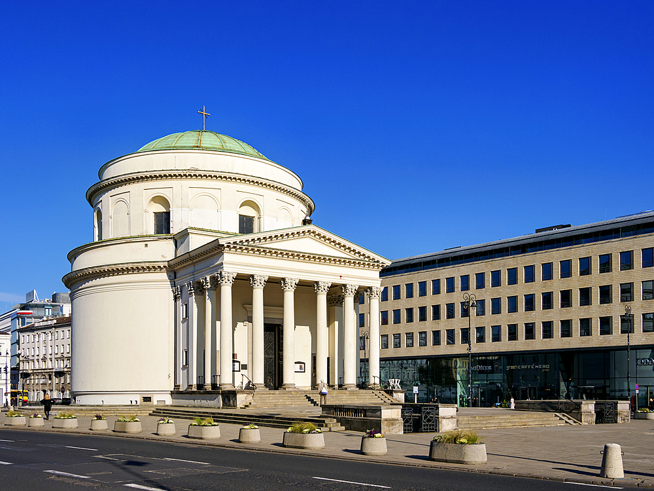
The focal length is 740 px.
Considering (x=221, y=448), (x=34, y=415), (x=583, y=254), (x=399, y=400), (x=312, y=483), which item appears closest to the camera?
(x=312, y=483)

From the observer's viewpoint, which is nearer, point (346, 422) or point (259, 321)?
point (346, 422)

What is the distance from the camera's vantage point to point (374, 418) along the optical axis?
30422 millimetres

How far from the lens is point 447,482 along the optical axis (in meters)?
16.5

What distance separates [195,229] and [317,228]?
29.0 feet

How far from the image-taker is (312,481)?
53.5 feet

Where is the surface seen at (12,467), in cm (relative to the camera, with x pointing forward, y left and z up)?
(1889, 806, -568)

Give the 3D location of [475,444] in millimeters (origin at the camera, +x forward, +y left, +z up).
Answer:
(19812, -4002, -5357)

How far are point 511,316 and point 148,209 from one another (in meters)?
41.8

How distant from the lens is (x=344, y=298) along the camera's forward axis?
5094 cm

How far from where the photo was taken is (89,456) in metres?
21.8

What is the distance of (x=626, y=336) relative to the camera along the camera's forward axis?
69.5 metres

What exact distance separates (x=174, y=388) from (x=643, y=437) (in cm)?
3194

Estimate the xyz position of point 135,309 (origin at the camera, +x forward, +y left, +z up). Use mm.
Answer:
(53250, 13830, -4657)

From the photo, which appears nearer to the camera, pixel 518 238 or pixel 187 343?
pixel 187 343

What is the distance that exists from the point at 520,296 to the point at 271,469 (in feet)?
209

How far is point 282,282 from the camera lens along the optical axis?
157 ft

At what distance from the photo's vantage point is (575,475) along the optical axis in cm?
1794

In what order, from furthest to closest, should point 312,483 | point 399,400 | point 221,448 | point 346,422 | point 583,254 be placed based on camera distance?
point 583,254
point 399,400
point 346,422
point 221,448
point 312,483

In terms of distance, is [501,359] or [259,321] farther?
[501,359]

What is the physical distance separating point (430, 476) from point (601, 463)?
5.33 meters

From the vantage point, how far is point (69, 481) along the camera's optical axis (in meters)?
16.3

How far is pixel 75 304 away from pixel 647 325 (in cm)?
5068
